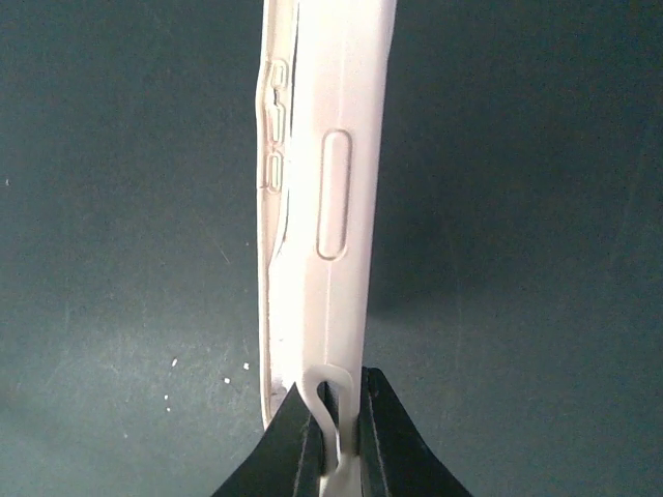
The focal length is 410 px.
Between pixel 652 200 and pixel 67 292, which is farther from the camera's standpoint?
pixel 67 292

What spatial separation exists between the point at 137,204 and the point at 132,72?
0.06 metres

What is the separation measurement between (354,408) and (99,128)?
200mm

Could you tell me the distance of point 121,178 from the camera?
20.1cm

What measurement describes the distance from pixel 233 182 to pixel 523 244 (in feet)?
0.41

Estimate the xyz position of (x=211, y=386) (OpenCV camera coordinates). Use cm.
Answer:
(-5.8, 6.9, 20.4)

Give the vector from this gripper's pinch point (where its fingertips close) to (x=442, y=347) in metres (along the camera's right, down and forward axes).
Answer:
(0.046, 0.008, 0.076)

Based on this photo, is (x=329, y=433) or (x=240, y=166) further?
(x=240, y=166)

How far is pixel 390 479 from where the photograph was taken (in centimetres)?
5.2

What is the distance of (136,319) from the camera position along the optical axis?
8.30 inches

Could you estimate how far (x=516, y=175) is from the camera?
0.15 metres

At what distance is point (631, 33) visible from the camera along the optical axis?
140 mm

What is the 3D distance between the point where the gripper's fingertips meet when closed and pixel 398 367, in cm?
8.9

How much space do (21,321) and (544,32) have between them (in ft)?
0.97

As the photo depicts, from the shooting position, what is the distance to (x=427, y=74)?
0.520 ft

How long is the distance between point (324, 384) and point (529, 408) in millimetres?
141

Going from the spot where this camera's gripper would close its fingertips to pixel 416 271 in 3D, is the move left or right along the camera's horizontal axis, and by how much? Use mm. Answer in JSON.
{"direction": "right", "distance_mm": 35}

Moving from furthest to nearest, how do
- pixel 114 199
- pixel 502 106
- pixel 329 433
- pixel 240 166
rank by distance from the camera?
1. pixel 114 199
2. pixel 240 166
3. pixel 502 106
4. pixel 329 433

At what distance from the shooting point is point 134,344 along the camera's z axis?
0.700ft

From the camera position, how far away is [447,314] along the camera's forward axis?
16.9 centimetres

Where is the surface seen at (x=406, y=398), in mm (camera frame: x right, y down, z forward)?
(35, 66, 178)

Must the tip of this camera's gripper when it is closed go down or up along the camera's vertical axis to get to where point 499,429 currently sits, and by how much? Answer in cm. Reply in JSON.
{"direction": "down", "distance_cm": 4.3}

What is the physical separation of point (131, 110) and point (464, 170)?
15.7 cm

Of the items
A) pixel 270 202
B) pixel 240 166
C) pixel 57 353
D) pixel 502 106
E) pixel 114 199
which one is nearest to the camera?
pixel 270 202

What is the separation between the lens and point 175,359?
0.21 m

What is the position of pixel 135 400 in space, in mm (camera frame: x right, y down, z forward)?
(-104, 82, 218)

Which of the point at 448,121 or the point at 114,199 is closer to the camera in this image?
the point at 448,121
